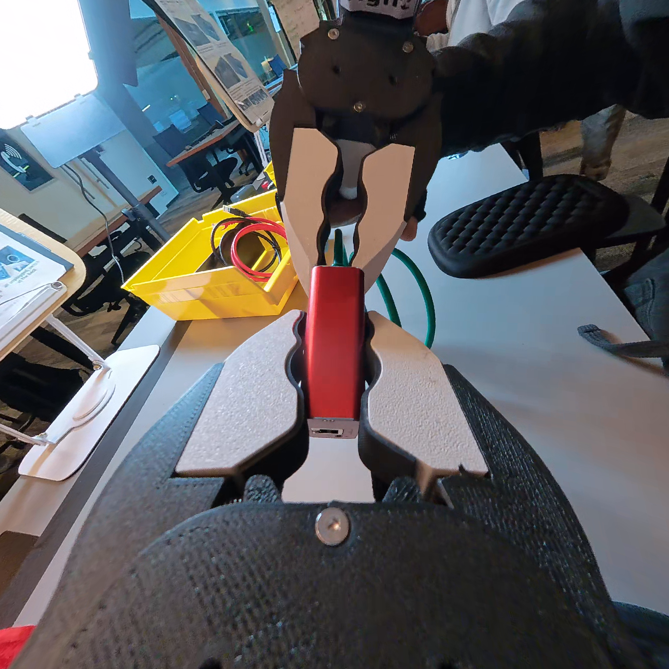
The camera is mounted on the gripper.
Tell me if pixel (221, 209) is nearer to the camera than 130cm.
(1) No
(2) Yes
2
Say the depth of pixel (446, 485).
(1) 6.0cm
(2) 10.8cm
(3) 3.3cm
1
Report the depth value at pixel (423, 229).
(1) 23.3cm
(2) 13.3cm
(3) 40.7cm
3
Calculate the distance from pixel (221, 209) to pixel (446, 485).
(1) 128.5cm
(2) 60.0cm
2
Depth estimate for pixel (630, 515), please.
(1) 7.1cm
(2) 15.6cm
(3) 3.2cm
2
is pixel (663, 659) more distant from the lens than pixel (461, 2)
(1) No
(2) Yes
1
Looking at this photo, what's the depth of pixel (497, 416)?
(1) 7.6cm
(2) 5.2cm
1
